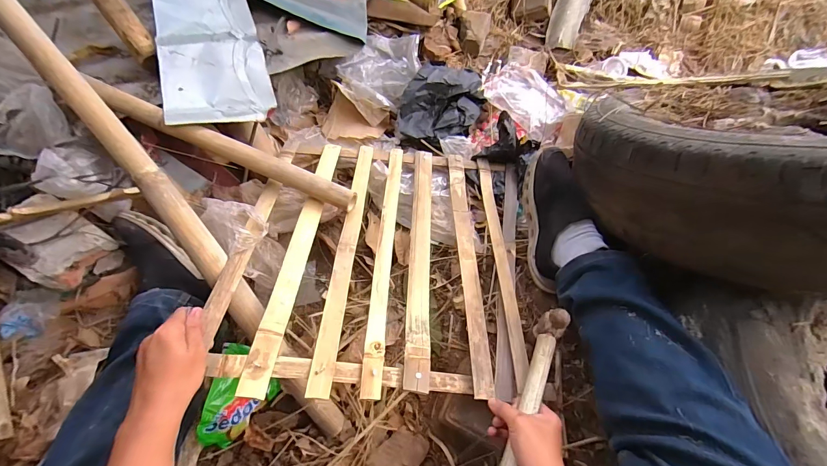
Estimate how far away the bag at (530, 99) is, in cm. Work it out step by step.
Edges: (488, 76), (555, 137)
Physical size ≈ 21.9 cm
Size in pixels = √((555 − 488)² + (137 − 76)²) = 91 px
Focal length ≈ 360 px
Depth = focal length × physical size ÷ size in pixels = 360 × 21.9 ÷ 91 = 86.6 cm
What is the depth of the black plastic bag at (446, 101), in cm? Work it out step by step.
Edges: (399, 100), (486, 100)
Physical size ≈ 20.6 cm
Size in pixels = 486 − 399 = 87 px
Depth = focal length × physical size ÷ size in pixels = 360 × 20.6 ÷ 87 = 85.2 cm
